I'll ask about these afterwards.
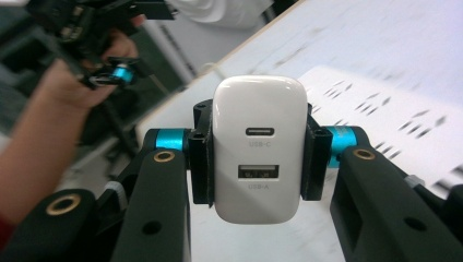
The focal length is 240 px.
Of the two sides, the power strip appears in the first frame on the right.
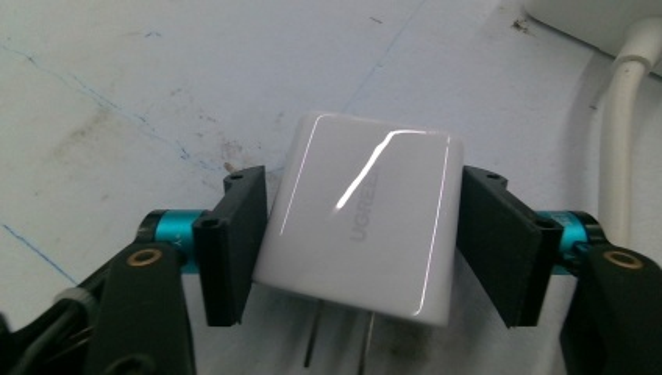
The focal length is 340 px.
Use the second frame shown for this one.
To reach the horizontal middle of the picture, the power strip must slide left.
